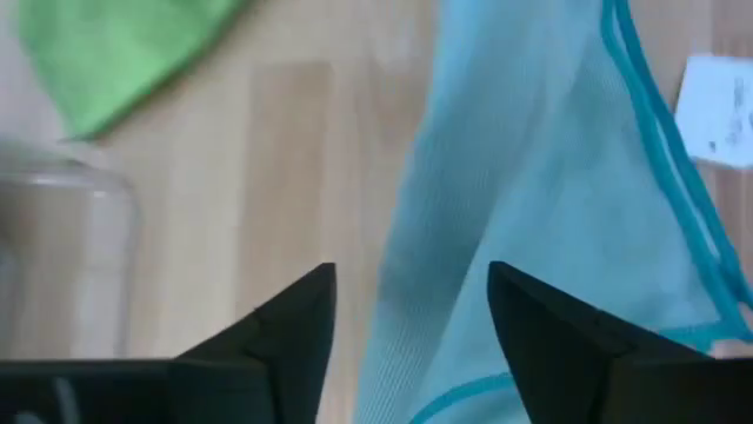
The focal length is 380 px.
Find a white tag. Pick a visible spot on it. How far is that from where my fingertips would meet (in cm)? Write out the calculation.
Where the fingertips would meet: at (414, 282), depth ≈ 11.0 cm
White tag: at (714, 105), depth ≈ 17.4 cm
Ahead = object depth - fingertip depth = 17.4 - 11.0 = 6.4 cm
Right of the fingertips ≈ 14.5 cm
Down from the fingertips ≈ -7.0 cm
Distance = sqrt(ahead^2 + right^2 + down^2) = sqrt(6.4^2 + 14.5^2 + (-7.0)^2) = 17.3 cm
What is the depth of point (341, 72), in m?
0.211
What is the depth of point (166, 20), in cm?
22.1
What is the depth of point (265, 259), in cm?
20.8
